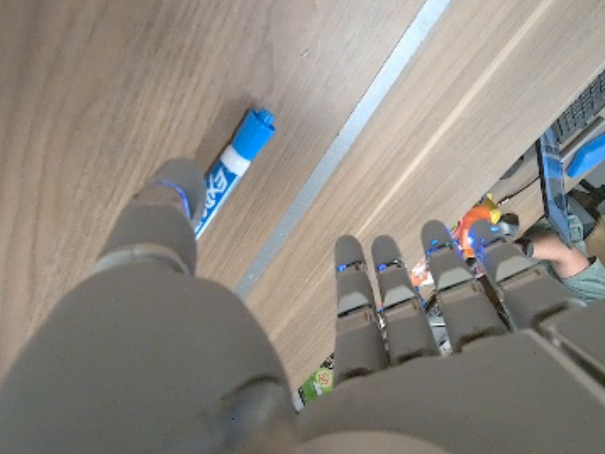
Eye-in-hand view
### Please determine whether the spot at (314, 148) is closer to the camera than the spot at (343, 24).
No.

### Please determine whether the spot at (487, 48) is closer to the camera than the spot at (277, 65).
No.

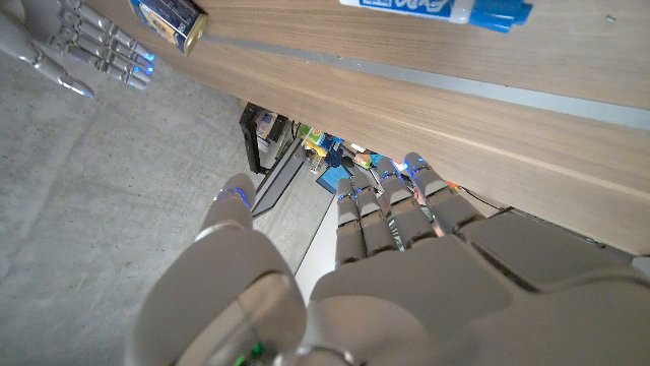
### Please determine whether the spot at (319, 23) is closer to the camera than the spot at (138, 173).
Yes.

### Please determine whether the spot at (302, 41) is closer to the camera than the spot at (355, 103).
Yes.

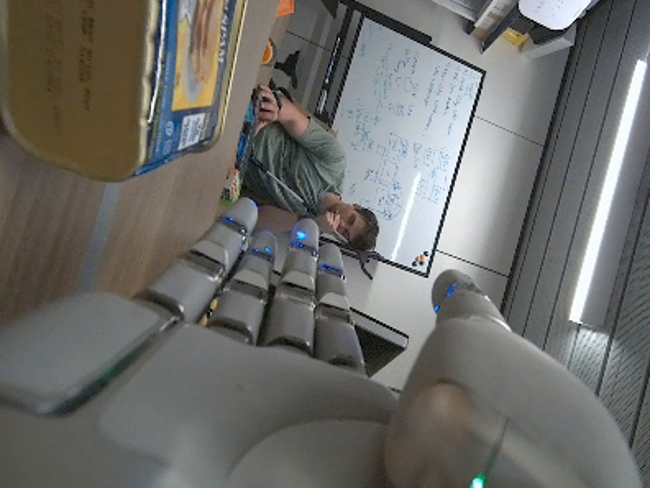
### Please determine whether the spot at (560, 143) is closer to the camera than the spot at (209, 7).
No.

### Please determine whether the spot at (324, 130) is closer to the camera than the spot at (370, 68).
Yes.

